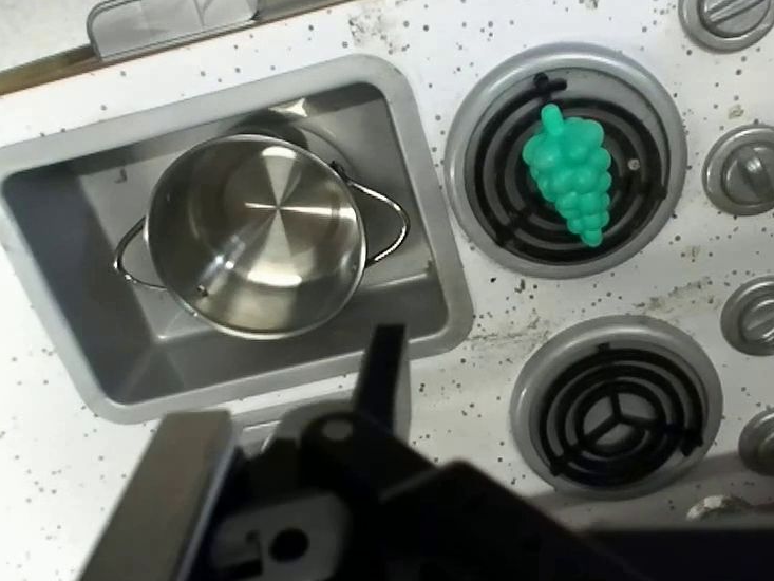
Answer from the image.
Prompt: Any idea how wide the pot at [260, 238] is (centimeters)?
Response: ~12.9 cm

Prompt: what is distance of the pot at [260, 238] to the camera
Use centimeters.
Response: ~48.9 cm

